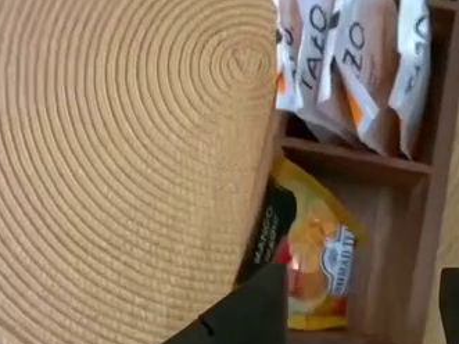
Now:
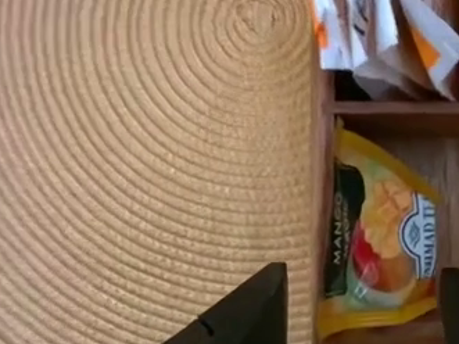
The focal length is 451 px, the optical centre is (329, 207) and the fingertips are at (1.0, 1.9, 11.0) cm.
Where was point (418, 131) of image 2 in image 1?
[354, 174]
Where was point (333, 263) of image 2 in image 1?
[253, 261]
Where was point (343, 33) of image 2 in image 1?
[294, 85]
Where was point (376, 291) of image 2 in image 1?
[291, 297]
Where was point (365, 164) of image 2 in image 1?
[301, 191]
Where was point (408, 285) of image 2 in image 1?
[319, 298]
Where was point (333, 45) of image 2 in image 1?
[288, 92]
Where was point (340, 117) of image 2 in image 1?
[284, 148]
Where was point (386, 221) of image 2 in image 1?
[310, 241]
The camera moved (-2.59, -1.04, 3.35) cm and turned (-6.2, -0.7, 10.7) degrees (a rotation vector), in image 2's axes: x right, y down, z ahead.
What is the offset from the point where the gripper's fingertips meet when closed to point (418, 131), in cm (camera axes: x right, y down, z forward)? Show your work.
In image 1: (354, 174)
Lens distortion: small
Corrected for the turn = (354, 174) rotated by (6.2, 0.7, -10.7) degrees = (349, 120)
Shift in x = 349 - 418 = -69 px
Pixels from centre = 349 - 329 = 20 px
Depth = (focal length × move right - pixels from centre × move ahead) / shift = (451 × (-2.59) - 20 × 3.35) / (-69) = (-1168.09 - 67) / (-69) = -1235.09 / (-69) = 17.9 cm
Right of the camera = (x - centre x) × depth / focal length = (418 - 329) × 17.9 / 451 = 3.5 cm
Down from the camera = (y - centre y) × depth / focal length = (131 - 207) × 17.9 / 451 = -3.0 cm
Offset = (right, down, depth) - fingertips = (3.5, -3.0, 17.9) - (1.0, 1.9, 11.0) = (2.5, -4.9, 6.9) cm
Would the fingertips close on that exact spot? no
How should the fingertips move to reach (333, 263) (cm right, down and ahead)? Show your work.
In image 1: (253, 261)
Lens distortion: small
Corrected for the turn = (253, 261) rotated by (6.2, 0.7, -10.7) degrees = (266, 225)
Shift in x = 266 - 333 = -67 px
Pixels from centre = 266 - 329 = -63 px
Depth = (focal length × move right - pixels from centre × move ahead) / shift = (451 × (-2.59) - (-63) × 3.35) / (-67) = (-1168.09 - (-211.05)) / (-67) = -957.04 / (-67) = 14.3 cm
Right of the camera = (x - centre x) × depth / focal length = (333 - 329) × 14.3 / 451 = 0.1 cm
Down from the camera = (y - centre y) × depth / focal length = (263 - 207) × 14.3 / 451 = 1.8 cm
Offset = (right, down, depth) - fingertips = (0.1, 1.8, 14.3) - (1.0, 1.9, 11.0) = (-0.9, -0.1, 3.3) cm
Would the fingertips close on that exact spot? no
